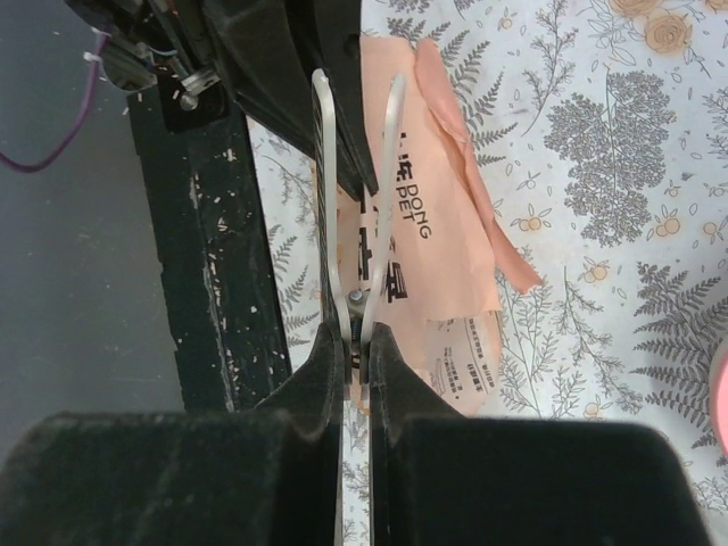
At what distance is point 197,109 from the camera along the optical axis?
1.427ft

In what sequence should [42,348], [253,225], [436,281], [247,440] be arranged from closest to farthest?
[247,440]
[436,281]
[253,225]
[42,348]

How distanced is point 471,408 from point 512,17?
0.306 m

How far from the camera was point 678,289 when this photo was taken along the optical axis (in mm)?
327

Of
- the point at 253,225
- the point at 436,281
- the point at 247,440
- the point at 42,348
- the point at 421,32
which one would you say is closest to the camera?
the point at 247,440

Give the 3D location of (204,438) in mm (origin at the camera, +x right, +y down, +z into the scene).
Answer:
(-12, 12, 34)

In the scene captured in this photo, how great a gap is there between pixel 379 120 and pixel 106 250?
373mm

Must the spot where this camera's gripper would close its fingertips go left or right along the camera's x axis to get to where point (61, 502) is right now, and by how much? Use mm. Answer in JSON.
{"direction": "left", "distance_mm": 20}

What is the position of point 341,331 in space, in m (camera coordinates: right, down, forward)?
(-0.007, 0.016, 0.137)

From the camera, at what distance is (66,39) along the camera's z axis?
483 millimetres

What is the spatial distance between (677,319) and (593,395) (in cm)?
8.3

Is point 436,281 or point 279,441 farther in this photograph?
point 436,281

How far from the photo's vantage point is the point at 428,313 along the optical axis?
0.794 ft

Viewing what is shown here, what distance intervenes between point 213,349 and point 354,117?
314mm

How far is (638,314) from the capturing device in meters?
0.334

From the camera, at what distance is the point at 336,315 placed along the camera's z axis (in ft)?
0.477

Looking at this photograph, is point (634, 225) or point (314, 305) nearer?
point (634, 225)

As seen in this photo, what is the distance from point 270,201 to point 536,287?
245 mm

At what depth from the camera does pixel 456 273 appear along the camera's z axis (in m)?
0.260

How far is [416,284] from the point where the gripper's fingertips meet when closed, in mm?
97

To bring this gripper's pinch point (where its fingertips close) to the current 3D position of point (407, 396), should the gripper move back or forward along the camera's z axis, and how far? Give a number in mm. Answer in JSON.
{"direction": "back", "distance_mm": 62}

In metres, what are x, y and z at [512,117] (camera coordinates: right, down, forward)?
(0.119, -0.129, 0.357)

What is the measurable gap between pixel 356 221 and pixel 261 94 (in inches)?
2.99

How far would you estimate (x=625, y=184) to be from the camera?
0.336m

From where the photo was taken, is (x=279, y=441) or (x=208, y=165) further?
(x=208, y=165)

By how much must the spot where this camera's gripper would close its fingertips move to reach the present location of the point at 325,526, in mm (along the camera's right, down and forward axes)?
(-4, 19, -82)

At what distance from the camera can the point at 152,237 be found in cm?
45.4
